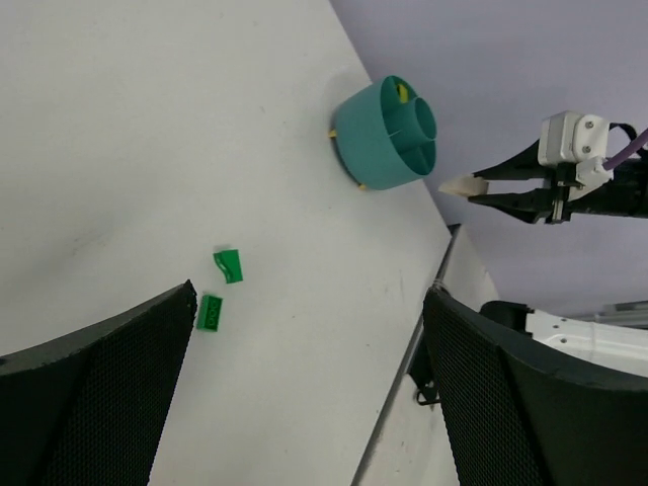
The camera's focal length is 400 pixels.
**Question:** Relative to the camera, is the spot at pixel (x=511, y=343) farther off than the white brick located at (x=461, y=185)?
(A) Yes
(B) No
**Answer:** (B) No

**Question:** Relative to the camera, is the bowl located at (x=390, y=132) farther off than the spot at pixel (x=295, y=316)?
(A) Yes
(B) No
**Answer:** (A) Yes

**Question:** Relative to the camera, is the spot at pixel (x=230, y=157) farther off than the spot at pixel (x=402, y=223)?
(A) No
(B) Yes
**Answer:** (A) No

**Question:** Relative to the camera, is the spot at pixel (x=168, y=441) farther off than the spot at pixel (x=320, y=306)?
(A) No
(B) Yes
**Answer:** (A) No

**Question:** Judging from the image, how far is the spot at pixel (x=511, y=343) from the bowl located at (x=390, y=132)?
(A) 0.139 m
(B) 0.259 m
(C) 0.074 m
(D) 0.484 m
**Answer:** (D) 0.484 m

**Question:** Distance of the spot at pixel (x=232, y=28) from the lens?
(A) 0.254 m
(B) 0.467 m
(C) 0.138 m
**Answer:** (B) 0.467 m

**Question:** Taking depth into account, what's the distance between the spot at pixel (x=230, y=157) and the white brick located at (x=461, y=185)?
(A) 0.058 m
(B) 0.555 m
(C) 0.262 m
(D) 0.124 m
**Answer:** (C) 0.262 m

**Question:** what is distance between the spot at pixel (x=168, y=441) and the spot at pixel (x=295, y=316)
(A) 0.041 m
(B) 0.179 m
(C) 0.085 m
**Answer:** (B) 0.179 m

